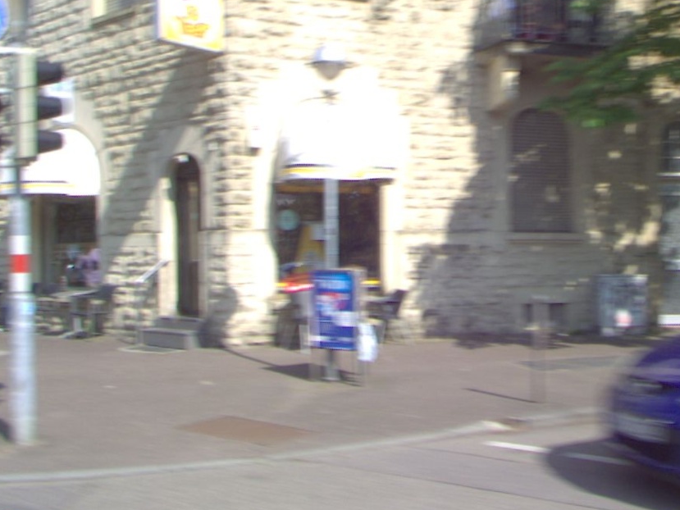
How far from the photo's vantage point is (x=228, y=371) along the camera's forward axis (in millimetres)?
9843

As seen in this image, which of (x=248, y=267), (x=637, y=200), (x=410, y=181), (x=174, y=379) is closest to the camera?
(x=174, y=379)

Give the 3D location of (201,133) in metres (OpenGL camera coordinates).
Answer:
(-2.02, 1.73, -12.23)

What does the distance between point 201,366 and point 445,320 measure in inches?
165

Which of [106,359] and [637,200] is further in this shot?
[637,200]

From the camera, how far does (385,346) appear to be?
11720 millimetres

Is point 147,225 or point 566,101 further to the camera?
point 147,225

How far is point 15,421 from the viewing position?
6.88 metres

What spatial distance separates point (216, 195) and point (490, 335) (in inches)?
185

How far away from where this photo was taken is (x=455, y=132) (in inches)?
506

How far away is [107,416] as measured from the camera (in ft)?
25.3

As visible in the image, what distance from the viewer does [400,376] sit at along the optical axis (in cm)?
940

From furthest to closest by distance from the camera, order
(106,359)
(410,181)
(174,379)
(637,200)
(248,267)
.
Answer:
1. (637,200)
2. (410,181)
3. (248,267)
4. (106,359)
5. (174,379)

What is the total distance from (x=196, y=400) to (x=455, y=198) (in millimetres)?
6033

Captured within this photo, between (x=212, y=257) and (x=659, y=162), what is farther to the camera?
(x=659, y=162)

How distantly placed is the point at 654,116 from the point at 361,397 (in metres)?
8.30

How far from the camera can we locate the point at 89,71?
46.7 feet

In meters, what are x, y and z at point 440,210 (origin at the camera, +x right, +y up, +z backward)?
(1.62, 0.69, -12.80)

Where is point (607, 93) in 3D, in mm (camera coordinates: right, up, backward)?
(3719, 2161, -10902)

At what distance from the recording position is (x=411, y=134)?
41.5 feet

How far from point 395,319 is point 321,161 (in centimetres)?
279

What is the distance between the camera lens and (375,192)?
51.2 ft

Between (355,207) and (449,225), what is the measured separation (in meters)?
2.89
